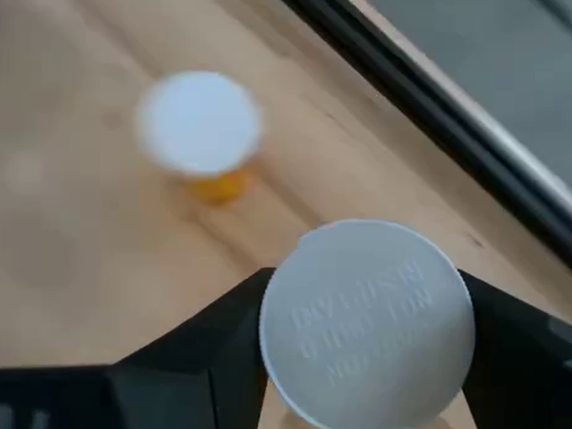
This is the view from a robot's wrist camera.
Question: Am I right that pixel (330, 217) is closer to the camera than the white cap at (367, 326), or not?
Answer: No

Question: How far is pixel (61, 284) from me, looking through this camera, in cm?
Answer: ~20.7 cm

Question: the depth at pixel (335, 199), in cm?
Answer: ~22.9 cm

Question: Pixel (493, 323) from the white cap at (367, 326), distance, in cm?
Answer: ~2.4 cm

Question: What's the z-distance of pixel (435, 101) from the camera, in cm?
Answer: ~23.9 cm

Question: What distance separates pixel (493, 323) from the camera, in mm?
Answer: ~72 mm

